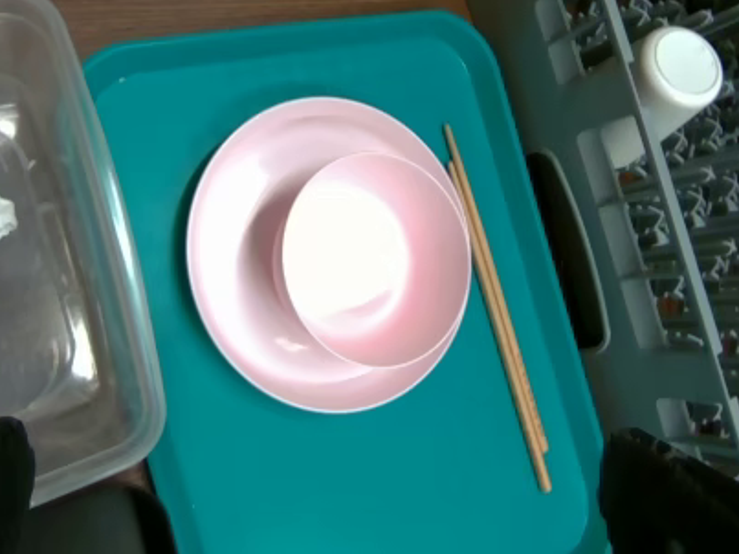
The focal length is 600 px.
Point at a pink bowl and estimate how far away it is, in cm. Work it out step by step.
Location: (376, 254)
Opposite edges: (375, 155), (375, 365)
Span in pixels = 365 − 155 = 210 px
Physical span ≈ 12.2 cm
Depth = focal length × physical span ÷ span in pixels = 600 × 12.2 ÷ 210 = 34.9 cm
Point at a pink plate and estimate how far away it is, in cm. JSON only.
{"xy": [314, 129], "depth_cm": 36.4}
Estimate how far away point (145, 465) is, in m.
0.310
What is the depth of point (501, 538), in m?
0.397
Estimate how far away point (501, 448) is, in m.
0.407
